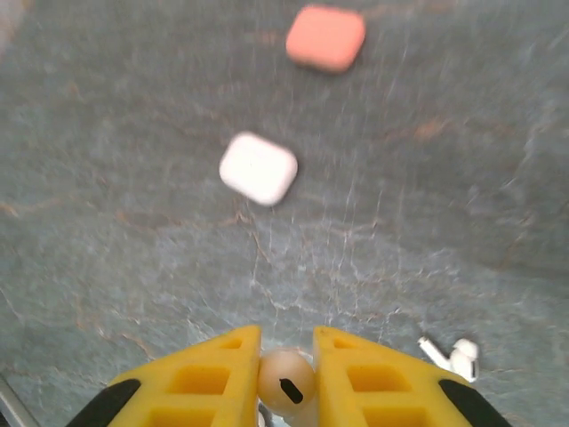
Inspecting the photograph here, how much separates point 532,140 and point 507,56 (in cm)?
6.3

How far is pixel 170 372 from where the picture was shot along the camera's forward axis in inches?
2.63

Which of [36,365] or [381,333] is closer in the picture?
[381,333]

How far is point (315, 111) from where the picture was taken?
0.273 m

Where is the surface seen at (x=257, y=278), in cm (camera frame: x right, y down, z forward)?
(-2.3, 5.1, 25.8)

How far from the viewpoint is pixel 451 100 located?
23.8 centimetres

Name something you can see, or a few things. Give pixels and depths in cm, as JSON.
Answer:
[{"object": "earbud", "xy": [463, 361], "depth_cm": 19.1}]

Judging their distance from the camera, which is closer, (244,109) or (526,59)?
(526,59)

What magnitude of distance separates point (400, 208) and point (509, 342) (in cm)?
9.9

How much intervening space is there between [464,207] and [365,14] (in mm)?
174

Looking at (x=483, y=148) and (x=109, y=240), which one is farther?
(x=109, y=240)

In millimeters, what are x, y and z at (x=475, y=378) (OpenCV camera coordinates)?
(104, 94, 192)

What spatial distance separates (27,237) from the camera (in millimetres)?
358

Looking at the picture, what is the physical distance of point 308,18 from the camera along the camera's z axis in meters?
0.271

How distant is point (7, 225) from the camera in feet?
1.226

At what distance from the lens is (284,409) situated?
0.086 metres

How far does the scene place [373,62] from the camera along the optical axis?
0.870ft

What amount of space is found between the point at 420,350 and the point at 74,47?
1.560 feet
